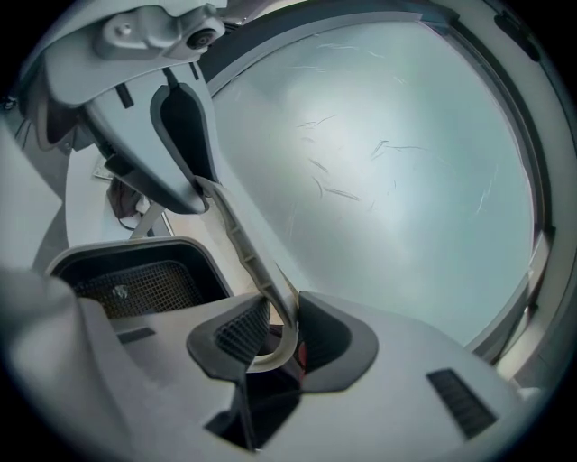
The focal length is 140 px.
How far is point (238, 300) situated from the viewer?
0.080 m

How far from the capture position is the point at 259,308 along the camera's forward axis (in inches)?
3.39

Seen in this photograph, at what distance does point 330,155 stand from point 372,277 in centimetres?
31.7

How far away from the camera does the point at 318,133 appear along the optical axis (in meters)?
0.276

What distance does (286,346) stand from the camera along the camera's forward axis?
0.090 metres

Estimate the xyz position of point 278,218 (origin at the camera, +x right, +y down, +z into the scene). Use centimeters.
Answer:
(-2.0, -2.6, 33.4)

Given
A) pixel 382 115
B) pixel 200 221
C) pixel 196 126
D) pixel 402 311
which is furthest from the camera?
pixel 200 221

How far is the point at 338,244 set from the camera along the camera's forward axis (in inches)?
12.24

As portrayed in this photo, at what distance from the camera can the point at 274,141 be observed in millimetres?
304

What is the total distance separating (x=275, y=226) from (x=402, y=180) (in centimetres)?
32.9

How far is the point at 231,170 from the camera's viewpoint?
34.6 centimetres

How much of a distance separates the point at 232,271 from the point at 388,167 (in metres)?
0.727

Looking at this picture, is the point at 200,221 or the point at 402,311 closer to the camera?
the point at 402,311

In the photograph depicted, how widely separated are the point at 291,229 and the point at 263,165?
0.575 feet

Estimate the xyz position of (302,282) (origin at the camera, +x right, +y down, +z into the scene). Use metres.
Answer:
(0.044, 0.144, 0.349)

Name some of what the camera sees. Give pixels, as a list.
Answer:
- container [135,283]

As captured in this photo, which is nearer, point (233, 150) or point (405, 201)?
point (405, 201)

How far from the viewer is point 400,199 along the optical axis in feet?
0.851
